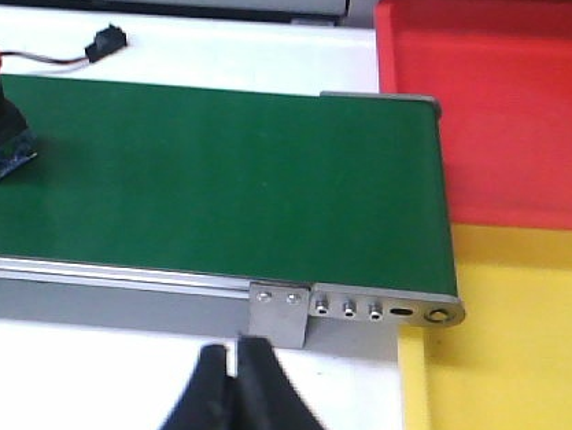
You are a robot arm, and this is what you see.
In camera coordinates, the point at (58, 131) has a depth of 41.8 cm.
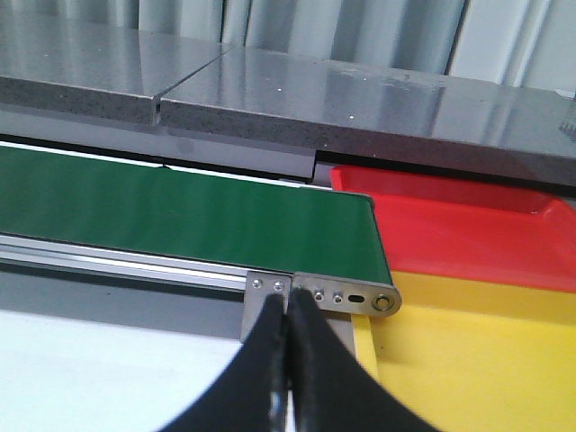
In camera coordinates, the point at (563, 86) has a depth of 114.5 cm.
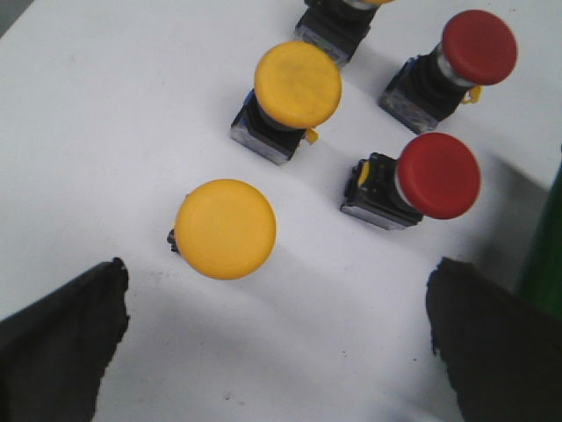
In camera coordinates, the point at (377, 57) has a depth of 27.6 cm.
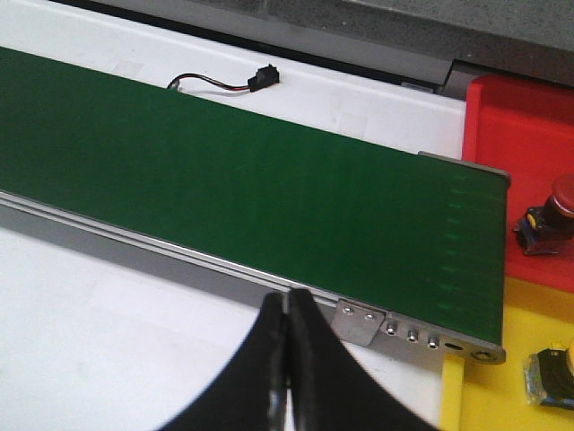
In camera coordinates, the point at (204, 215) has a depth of 33.8 cm.
